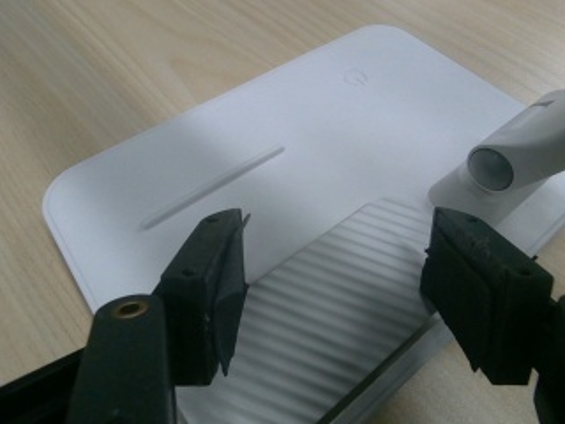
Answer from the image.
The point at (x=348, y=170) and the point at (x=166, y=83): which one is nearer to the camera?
The point at (x=348, y=170)
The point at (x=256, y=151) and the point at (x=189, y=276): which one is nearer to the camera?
The point at (x=189, y=276)
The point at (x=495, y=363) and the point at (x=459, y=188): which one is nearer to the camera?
The point at (x=495, y=363)
